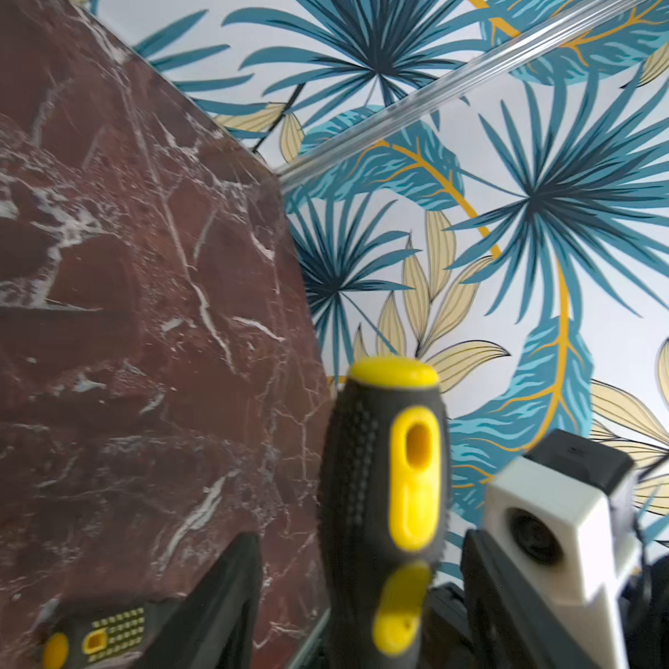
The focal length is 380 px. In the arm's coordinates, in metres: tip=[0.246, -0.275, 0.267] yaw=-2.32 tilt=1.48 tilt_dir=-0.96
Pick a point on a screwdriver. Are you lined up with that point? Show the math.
Screwdriver: at (382, 464)
Where the gripper would land if lowered straight down: left of the picture
Error right in the picture ≈ -0.038 m (measured in the arm's xy plane; from this camera angle, the point appears right of the landing spot)
Error up in the picture ≈ -0.006 m
Picture right, in the arm's axes = (cos(yaw), sin(yaw)) = (cos(-2.32), sin(-2.32)) = (-0.681, -0.732)
Picture up, in the arm's axes = (-sin(yaw), cos(yaw)) = (0.732, -0.681)
Move = error right × picture right + error up × picture up = -0.038 × (-0.681, -0.732) + (-0.006) × (0.732, -0.681) = (0.021, 0.032) m
Target = tip + move = (0.246, -0.275) + (0.021, 0.032) = (0.267, -0.243) m
Length of the move = √(0.021² + 0.032²) = 0.038 m
Lined up (within 0.02 m)? 0.038 ≥ 0.02, so no
